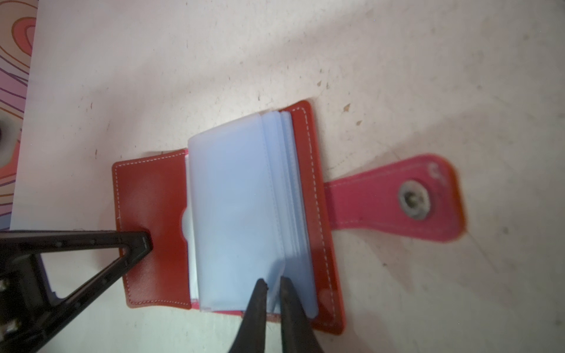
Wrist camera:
Point column 420, row 51 appears at a camera distance of 8.5 cm.
Measured in 3D, the distance from point column 454, row 232 to point column 167, row 22 is 24.3 cm.
Point column 300, row 39 and point column 454, row 320 sit about 13.8 cm from each other.
Seen from the camera, point column 454, row 232 lies at a depth of 7.5 cm.
Seen from the camera, of point column 454, row 320 and point column 300, row 39 the further one is point column 300, row 39.
The camera sees point column 70, row 168 at a depth of 25.3 cm.
